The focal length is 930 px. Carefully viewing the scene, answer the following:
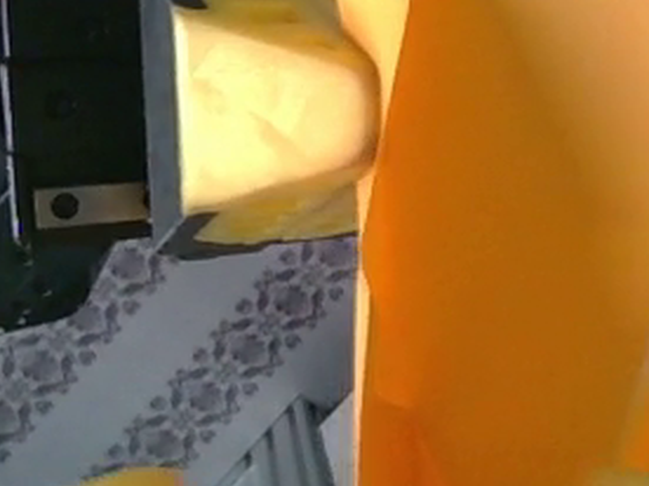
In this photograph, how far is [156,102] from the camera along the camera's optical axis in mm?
162

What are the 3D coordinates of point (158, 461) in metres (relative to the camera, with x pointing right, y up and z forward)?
(-0.148, -0.196, 0.863)

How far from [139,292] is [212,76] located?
0.68 metres

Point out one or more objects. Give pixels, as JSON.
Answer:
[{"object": "paper", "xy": [570, 43]}]

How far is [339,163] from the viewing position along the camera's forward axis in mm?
136

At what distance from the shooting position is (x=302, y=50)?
0.14m

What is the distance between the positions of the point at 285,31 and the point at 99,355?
0.71 meters

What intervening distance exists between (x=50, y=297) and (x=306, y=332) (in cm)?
52.8

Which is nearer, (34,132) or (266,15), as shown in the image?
(266,15)

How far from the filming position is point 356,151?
134 millimetres

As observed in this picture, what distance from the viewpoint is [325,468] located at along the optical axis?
0.74 meters

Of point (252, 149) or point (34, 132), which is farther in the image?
point (34, 132)

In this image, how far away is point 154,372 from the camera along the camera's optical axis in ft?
2.73

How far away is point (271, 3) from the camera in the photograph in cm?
15.5

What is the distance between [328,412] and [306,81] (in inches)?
28.18

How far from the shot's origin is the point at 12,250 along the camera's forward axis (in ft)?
1.00

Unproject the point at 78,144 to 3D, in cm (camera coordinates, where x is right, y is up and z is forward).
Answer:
(-5.3, 2.1, 20.1)
